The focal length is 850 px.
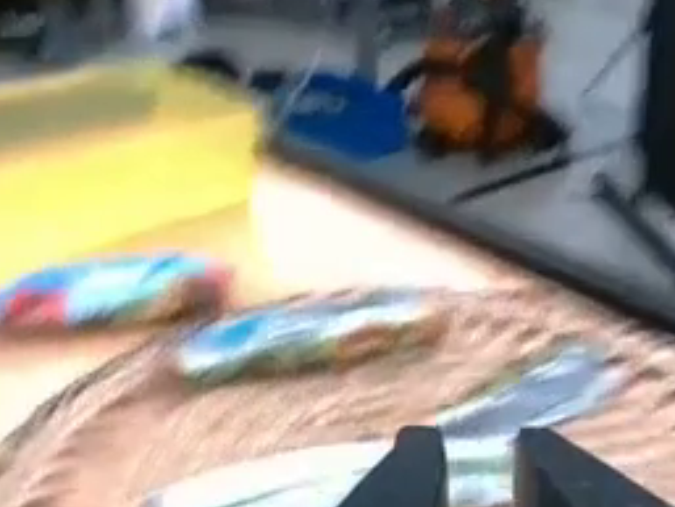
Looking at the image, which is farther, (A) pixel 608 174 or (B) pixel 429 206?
(A) pixel 608 174

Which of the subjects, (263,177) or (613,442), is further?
(263,177)

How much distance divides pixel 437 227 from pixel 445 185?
7.899 ft

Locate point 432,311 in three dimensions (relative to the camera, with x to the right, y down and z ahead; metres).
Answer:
(0.053, 0.033, 0.470)

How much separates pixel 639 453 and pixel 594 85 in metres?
3.821

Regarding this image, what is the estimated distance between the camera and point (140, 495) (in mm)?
349

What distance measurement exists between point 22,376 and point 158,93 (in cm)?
36.1

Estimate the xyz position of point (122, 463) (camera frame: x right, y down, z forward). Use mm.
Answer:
(-92, 91, 368)

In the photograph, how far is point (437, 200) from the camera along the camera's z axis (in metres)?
0.606

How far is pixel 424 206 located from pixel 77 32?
2.241 metres

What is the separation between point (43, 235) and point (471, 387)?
308mm

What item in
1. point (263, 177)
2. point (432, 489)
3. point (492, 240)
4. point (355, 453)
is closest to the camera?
point (432, 489)

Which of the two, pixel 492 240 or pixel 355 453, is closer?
pixel 355 453

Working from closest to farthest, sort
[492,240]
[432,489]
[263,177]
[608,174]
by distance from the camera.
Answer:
1. [432,489]
2. [492,240]
3. [263,177]
4. [608,174]

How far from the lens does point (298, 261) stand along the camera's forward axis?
0.557 meters

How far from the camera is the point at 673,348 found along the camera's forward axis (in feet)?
1.438

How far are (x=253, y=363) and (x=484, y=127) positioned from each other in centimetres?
267.3

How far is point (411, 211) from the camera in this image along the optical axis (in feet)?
2.000

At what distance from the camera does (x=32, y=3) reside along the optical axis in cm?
239.2

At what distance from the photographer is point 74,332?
1.581 feet

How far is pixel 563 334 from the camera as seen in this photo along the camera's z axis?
17.68 inches

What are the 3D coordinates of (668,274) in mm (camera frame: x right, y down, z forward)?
(943, 60, 2350)

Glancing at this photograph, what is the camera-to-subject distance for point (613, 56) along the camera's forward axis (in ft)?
13.633
